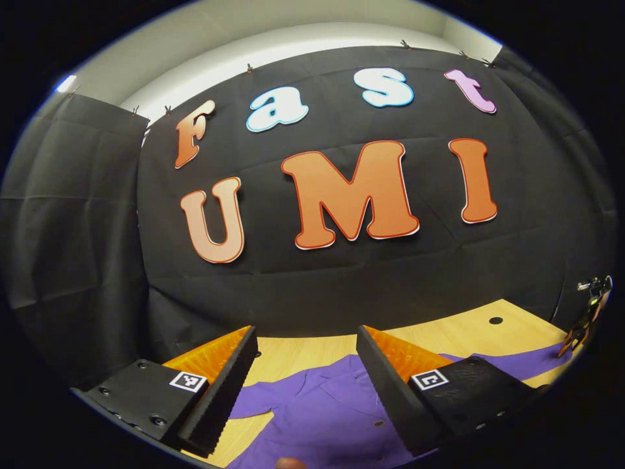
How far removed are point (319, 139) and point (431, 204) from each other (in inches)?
16.70

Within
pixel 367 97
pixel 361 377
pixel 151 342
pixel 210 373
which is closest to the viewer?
pixel 210 373

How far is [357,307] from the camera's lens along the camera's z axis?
66.9cm

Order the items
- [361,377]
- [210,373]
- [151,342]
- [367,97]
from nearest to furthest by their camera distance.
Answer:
[210,373] < [361,377] < [367,97] < [151,342]

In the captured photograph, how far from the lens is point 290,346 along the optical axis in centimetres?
71.1

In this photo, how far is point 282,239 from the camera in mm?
675

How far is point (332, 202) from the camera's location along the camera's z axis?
61.6 centimetres

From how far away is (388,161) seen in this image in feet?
1.85

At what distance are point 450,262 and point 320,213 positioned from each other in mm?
470

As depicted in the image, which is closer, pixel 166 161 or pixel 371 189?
pixel 371 189

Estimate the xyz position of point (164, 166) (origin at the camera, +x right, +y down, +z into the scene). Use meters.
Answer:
(-0.758, -0.403, 0.820)

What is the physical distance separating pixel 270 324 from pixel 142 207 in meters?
0.94

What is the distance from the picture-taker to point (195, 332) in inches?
32.30

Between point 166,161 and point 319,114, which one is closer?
point 319,114

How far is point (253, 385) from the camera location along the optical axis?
0.45 metres

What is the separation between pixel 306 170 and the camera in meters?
0.62

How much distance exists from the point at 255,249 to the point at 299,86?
74.7 centimetres

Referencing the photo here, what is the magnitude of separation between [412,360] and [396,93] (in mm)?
817

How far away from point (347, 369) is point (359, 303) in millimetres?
259

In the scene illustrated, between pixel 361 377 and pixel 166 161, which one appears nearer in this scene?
pixel 361 377

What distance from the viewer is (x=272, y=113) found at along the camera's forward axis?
672 mm

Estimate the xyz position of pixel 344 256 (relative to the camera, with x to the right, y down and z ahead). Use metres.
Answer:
(0.099, 0.079, 0.640)

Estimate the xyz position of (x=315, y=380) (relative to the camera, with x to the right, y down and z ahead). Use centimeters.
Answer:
(1.2, 47.3, 46.0)
